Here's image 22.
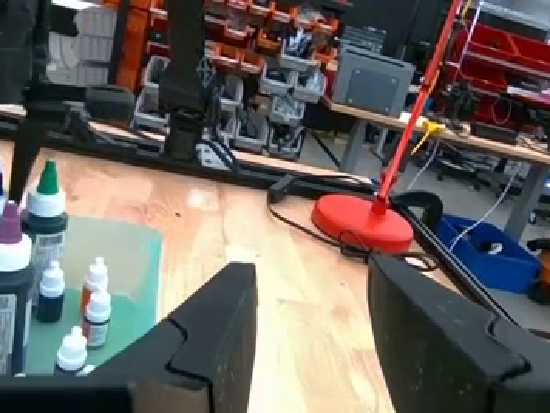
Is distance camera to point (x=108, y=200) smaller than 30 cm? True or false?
false
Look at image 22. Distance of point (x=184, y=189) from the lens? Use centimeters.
around 69.1 cm
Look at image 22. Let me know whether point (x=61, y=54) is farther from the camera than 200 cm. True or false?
true
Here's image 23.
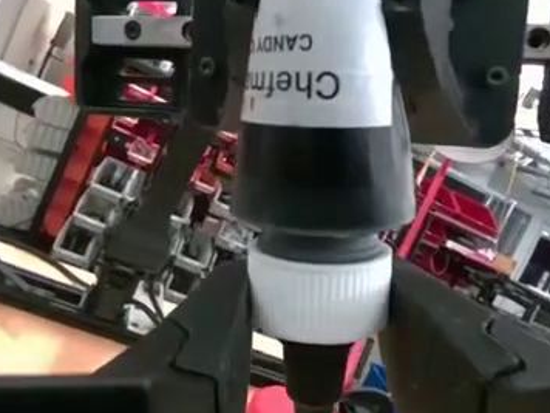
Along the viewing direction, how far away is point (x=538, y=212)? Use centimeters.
around 501.6 cm
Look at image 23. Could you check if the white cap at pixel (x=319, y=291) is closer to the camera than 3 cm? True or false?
false
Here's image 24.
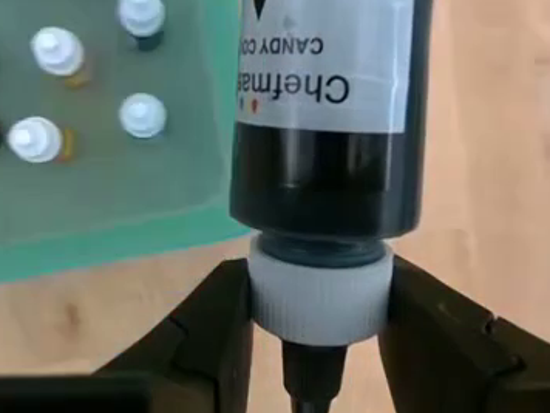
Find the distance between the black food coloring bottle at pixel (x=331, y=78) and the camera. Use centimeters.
around 7.7 cm
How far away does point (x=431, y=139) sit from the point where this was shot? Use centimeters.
around 25.3 cm
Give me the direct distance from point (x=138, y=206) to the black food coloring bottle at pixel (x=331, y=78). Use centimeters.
around 16.8 cm
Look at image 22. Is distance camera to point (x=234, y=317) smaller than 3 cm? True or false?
false
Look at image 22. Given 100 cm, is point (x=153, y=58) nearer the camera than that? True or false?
false
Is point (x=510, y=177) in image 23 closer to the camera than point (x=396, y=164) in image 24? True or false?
false
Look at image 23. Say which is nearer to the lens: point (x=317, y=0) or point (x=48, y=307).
point (x=317, y=0)
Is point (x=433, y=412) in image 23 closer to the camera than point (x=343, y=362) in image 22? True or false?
true
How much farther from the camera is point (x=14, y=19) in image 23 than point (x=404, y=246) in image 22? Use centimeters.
361.5 cm
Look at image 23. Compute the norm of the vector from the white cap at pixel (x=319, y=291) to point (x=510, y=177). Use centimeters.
around 549.5 cm
